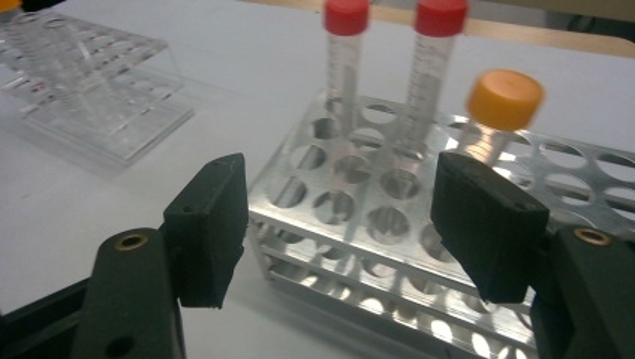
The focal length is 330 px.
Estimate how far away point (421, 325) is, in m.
0.162
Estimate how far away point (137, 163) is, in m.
0.269
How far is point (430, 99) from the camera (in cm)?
15.9
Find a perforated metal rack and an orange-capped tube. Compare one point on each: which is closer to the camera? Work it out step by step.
Perforated metal rack: at (345, 237), depth ≈ 13.1 cm
Orange-capped tube: at (508, 93), depth ≈ 9.9 cm
Comparison: 9.9 < 13.1
Closer: orange-capped tube
